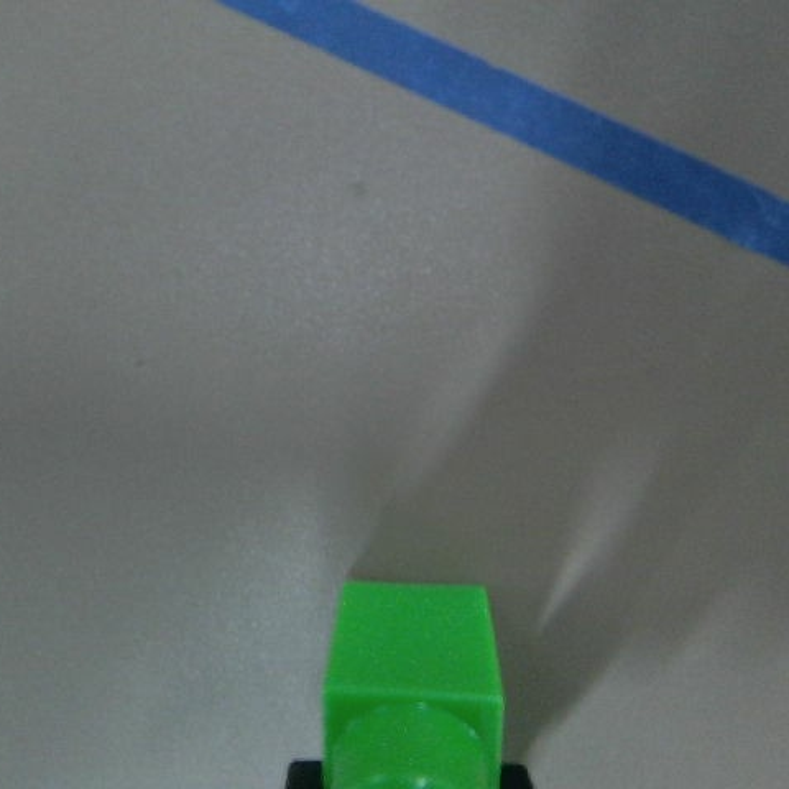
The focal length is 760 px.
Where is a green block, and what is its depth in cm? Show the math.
Pixel: (415, 697)
Endpoints: (324, 685), (500, 685)
Apparent size = 500 - 324 = 176 px
Actual size ≈ 3.0 cm
Distance from the camera = focal length · actual size / apparent size = 760 · 3.0 / 176 = 13.0 cm
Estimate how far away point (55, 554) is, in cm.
17.9
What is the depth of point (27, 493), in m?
0.176
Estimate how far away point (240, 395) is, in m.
0.161
